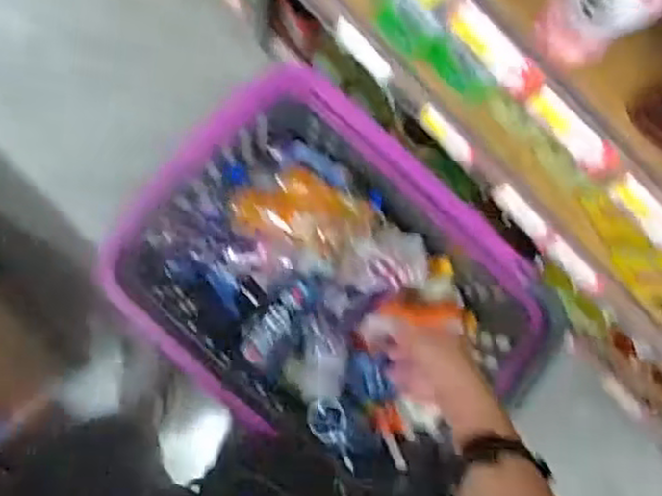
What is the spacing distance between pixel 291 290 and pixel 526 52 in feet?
1.840

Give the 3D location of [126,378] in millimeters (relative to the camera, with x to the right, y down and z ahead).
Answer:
(-369, 235, 1316)

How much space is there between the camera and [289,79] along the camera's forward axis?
1.043 meters

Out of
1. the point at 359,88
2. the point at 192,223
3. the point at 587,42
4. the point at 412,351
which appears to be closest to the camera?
the point at 587,42

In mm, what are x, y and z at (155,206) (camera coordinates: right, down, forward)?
(-254, -60, 1052)

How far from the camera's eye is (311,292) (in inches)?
44.11

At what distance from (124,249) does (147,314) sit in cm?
10.1

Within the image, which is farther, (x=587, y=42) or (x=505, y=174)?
(x=505, y=174)

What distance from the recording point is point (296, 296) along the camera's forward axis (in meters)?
1.119

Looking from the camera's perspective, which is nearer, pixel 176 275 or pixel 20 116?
pixel 176 275

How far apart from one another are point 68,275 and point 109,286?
53.3 centimetres

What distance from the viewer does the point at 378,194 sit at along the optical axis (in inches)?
47.30

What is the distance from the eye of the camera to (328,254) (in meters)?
1.120

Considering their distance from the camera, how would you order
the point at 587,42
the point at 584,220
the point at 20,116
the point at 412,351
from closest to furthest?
the point at 587,42
the point at 412,351
the point at 584,220
the point at 20,116

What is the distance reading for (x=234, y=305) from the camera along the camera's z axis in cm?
110.7

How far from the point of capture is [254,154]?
121.7cm

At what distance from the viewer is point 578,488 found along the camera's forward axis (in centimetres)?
174.5

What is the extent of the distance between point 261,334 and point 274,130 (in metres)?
0.340

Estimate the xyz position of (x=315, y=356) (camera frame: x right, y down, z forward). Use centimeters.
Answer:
(-2.5, 16.7, 112.3)

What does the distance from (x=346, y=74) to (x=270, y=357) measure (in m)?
0.505

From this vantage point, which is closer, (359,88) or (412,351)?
(412,351)

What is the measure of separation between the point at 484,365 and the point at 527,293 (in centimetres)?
16.0

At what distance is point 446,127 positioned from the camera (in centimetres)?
101.3
